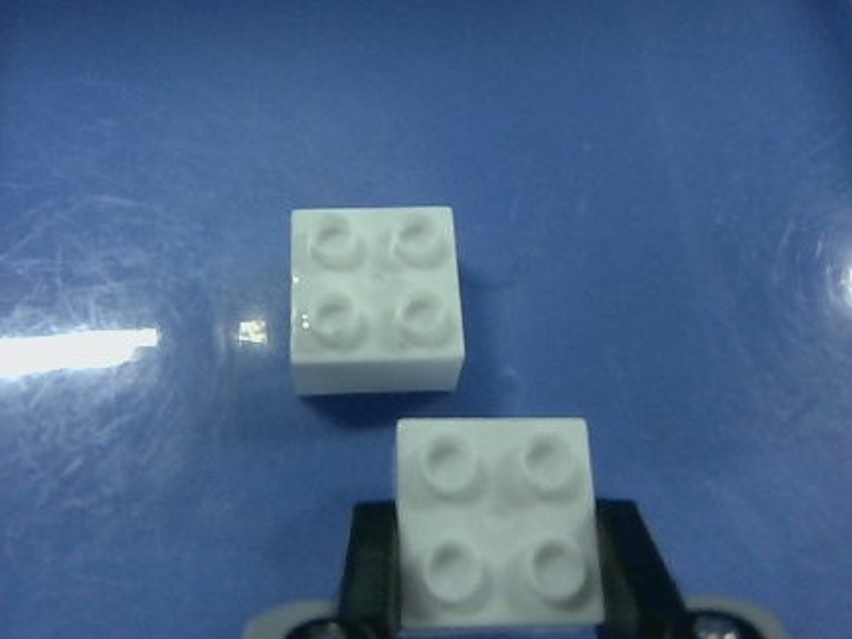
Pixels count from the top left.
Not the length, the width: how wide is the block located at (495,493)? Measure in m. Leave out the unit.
0.031
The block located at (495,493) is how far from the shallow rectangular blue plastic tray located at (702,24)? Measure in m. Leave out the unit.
0.143
